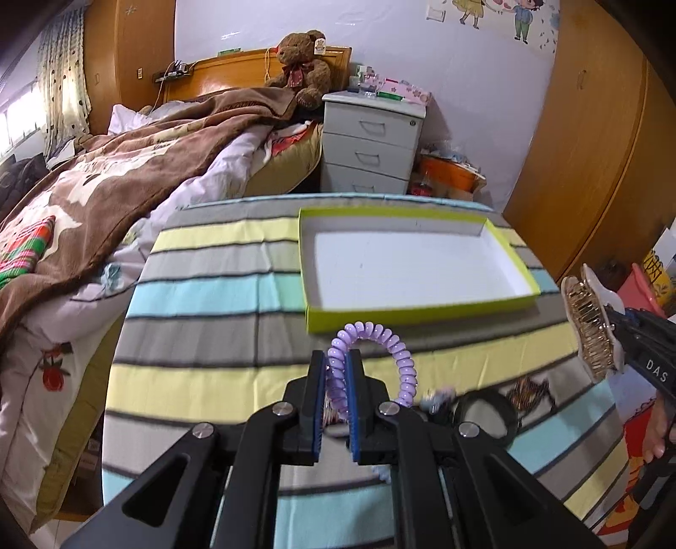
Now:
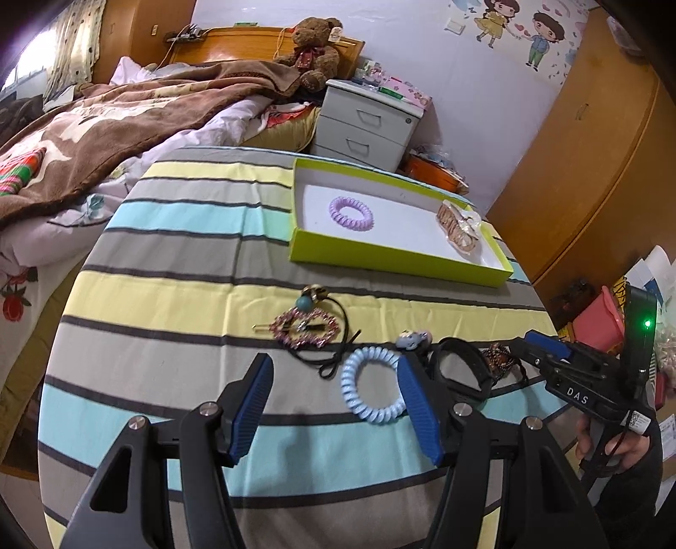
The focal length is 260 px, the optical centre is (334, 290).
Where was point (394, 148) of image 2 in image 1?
[404, 153]
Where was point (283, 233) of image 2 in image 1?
[298, 301]
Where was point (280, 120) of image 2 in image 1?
[284, 145]
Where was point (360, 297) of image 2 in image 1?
[382, 360]
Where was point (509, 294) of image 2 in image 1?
[539, 313]
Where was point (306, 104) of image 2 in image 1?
[308, 123]
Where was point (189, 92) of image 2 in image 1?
[187, 133]
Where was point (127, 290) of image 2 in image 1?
[160, 383]
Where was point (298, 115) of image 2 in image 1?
[302, 137]
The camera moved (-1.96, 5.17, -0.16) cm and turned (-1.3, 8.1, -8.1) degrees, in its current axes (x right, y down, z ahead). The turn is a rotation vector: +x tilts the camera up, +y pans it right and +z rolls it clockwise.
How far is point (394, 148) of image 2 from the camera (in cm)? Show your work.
Match in image 1: (404, 153)
Lens distortion: too large to triangulate
Estimated depth: about 91.4 cm
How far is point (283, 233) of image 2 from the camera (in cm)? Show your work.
Match in image 1: (298, 301)
Lens distortion: small
Without the rotation = (298, 301) rotated by (1.3, -8.1, 8.1) degrees = (259, 287)
Shift in y = 287 - 233 = 54 px
Pixels from centre = 287 - 290 = -3 px
Depth = (focal length * move down - pixels from centre * move ahead) / shift = (260 * 5.17 - (-3) * (-0.16)) / 54 = (1344.2 - 0.48) / 54 = 1343.72 / 54 = 24.9 cm
